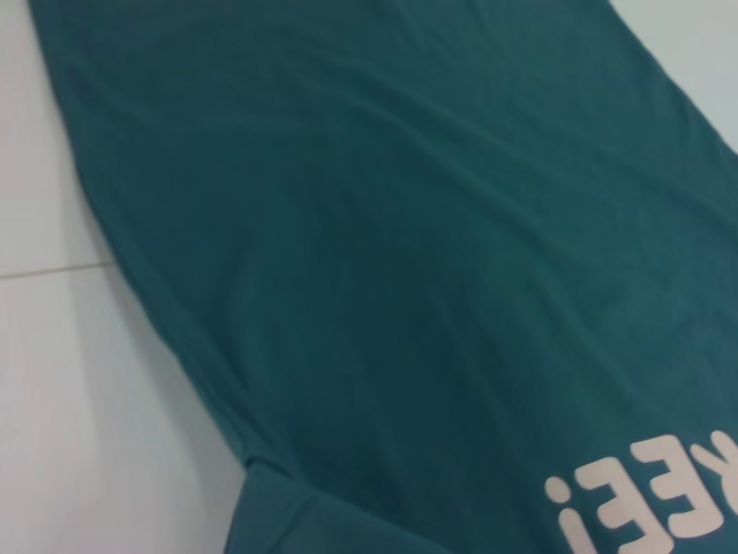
Query: closer to camera: the surface at <419, 200> or the surface at <326, 392>?
Result: surface at <326, 392>
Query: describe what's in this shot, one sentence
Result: A dark teal garment, likely a T-shirt, spread out on a white surface with a thin seam, with pale lettering partly visible at the bottom right.
Query: If you measured from the camera, how much farther would the surface at <488, 319> be than the surface at <442, 432>? [cm] Digits only.
Result: 5.5
Query: Report the depth value at the lettering at <646, 508>. [cm] Digits only.
Result: 36.0
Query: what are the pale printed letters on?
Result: the teal garment
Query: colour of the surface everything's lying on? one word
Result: White
Query: depth of the surface at <30, 499>
[cm] Digits only.
Result: 29.1
